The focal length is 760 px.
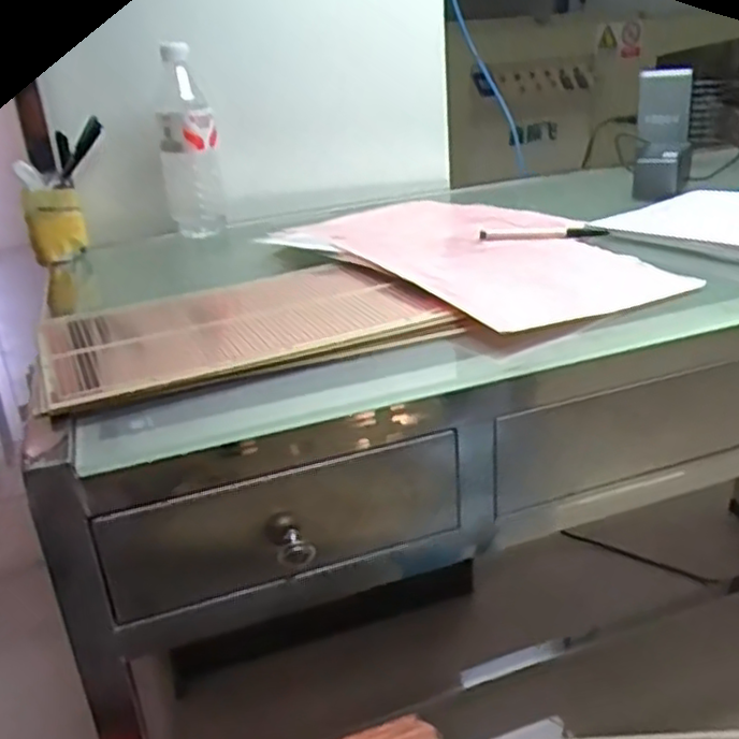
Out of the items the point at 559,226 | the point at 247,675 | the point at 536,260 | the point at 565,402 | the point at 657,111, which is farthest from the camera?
the point at 247,675

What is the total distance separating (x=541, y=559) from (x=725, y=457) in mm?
694

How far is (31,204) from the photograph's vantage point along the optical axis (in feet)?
2.923

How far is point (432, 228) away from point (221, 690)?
0.779 metres

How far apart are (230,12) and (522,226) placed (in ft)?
1.352

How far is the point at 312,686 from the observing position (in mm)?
1152

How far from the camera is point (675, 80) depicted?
3.355 ft

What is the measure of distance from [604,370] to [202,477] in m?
0.303

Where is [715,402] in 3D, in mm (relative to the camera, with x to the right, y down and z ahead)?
(280, 26, 616)

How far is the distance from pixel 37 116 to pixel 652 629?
1.007 metres

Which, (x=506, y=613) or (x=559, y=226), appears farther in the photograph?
(x=506, y=613)

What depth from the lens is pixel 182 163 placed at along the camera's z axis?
94.5 centimetres

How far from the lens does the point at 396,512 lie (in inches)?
23.63

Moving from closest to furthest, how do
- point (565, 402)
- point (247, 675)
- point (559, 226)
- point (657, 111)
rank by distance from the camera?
point (565, 402) < point (559, 226) < point (657, 111) < point (247, 675)

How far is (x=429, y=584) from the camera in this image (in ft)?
4.341

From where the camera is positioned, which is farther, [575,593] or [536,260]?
[575,593]

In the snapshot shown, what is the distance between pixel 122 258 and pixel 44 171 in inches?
5.11

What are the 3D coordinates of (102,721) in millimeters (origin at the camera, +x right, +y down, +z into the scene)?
(-196, 258, 559)

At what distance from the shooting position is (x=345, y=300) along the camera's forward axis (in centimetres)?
66.6

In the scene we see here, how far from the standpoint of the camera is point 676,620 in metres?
1.043

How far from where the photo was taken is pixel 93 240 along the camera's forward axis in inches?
34.36

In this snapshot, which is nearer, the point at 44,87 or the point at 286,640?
the point at 44,87

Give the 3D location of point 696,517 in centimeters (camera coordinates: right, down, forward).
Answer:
(66.4, 30.0, 154.9)
